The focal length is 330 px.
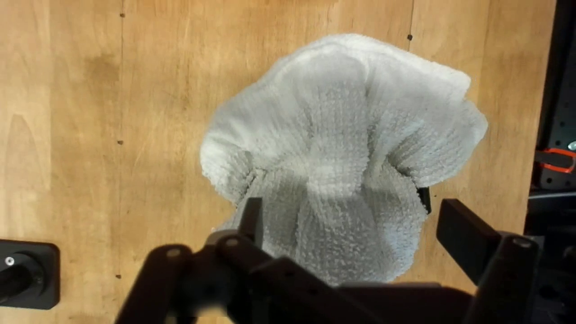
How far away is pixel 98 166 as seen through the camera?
14.45 inches

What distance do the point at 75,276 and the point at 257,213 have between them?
35.4 centimetres

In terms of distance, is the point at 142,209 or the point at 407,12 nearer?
the point at 407,12

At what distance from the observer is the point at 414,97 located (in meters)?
0.175

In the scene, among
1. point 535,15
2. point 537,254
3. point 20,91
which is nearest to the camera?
point 537,254

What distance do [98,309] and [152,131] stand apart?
0.718ft

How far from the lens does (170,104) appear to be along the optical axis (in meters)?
0.358

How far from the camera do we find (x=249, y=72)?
13.84 inches

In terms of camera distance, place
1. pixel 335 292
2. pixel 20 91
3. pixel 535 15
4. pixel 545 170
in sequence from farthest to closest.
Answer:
pixel 545 170 → pixel 20 91 → pixel 535 15 → pixel 335 292

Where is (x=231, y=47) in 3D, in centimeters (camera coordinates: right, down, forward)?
(-6.1, -12.4, 34.9)

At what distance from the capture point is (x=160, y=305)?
0.278 ft

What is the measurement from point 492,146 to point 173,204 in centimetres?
35.1

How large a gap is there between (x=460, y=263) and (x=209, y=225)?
28.1 cm

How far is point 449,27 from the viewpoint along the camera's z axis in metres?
0.340

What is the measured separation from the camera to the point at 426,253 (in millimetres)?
365

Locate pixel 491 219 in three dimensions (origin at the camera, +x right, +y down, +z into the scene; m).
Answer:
(0.219, 0.061, 0.359)

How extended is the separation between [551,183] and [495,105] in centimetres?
19.3

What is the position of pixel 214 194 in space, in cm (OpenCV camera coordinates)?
(-8.2, 3.4, 36.5)

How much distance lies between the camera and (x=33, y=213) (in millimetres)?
375

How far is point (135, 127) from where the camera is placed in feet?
1.186

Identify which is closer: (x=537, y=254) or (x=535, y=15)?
(x=537, y=254)

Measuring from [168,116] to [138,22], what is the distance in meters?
0.102

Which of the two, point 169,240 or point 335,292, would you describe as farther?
point 169,240
